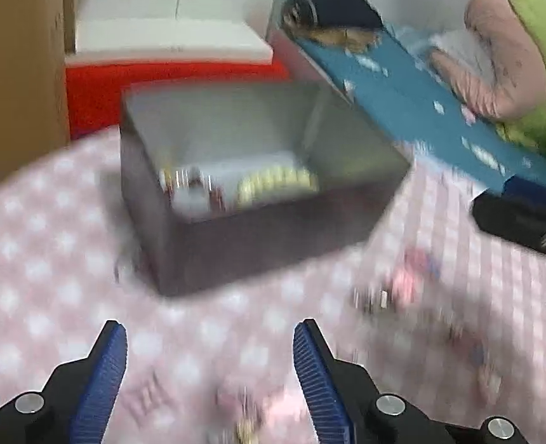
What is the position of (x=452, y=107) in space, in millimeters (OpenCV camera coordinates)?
(668, -414, 1289)

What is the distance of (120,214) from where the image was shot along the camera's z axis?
0.23 meters

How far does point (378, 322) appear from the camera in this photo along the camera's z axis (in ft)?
0.72

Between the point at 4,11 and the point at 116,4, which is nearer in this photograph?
the point at 4,11

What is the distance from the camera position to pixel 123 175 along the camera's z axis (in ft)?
0.72

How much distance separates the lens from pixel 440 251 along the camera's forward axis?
0.28 metres

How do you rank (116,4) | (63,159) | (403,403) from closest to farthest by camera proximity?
(403,403)
(63,159)
(116,4)

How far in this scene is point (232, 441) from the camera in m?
0.15

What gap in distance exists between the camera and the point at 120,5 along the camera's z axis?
1.20m

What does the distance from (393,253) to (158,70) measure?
3.464ft

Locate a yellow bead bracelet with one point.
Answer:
(278,182)

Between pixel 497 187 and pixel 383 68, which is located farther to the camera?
pixel 383 68

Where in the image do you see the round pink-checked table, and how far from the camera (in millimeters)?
[20,313], 164 millimeters

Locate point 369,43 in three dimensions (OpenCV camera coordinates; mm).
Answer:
(394, -689, 1394)

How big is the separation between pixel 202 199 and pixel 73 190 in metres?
0.09

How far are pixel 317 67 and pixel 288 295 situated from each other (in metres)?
1.17

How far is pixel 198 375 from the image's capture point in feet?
0.57

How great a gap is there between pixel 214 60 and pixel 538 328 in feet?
3.84

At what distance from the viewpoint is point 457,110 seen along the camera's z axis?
4.181ft
